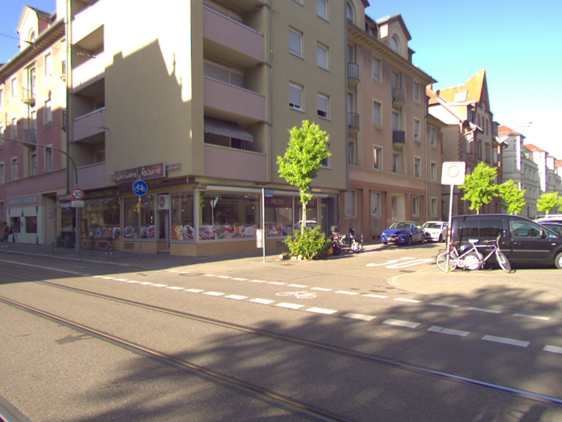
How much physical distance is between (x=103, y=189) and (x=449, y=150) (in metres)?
36.3

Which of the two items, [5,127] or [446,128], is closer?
[5,127]

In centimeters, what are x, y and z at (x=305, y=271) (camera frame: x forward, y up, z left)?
(1283, -185, -78)

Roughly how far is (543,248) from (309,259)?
26.6 feet

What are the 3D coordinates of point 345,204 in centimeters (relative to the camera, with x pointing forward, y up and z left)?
(2664, 40, -422)

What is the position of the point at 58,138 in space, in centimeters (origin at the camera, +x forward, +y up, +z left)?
(2710, 464, 1457)

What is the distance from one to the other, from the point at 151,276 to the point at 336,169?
14436 mm

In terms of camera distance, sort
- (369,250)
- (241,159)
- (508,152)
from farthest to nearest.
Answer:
(508,152) > (369,250) > (241,159)

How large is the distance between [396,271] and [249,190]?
8.00 metres

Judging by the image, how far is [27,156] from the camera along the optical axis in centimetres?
3142

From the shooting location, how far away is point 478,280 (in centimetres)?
1040

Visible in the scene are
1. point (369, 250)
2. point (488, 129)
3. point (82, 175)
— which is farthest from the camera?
point (488, 129)

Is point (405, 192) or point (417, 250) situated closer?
point (417, 250)

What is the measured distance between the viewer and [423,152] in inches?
1411

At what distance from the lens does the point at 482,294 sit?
27.2ft

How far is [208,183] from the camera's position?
17558mm

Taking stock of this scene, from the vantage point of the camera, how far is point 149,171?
708 inches

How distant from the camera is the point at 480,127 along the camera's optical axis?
162 ft

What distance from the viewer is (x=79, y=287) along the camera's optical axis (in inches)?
394

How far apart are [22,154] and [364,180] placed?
85.6 feet

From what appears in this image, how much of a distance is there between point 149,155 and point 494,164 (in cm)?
4849

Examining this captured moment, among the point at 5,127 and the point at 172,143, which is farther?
the point at 5,127

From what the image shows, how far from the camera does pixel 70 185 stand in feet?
78.8
